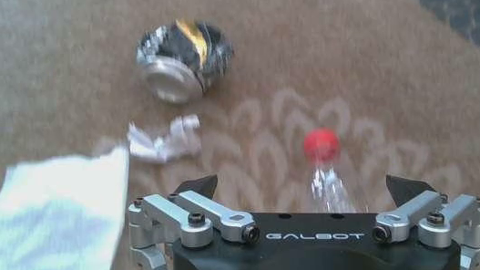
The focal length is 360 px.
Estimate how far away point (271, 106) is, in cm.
39.4
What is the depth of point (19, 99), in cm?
35.6
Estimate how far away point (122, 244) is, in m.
0.28
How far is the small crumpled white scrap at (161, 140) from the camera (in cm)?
31.9
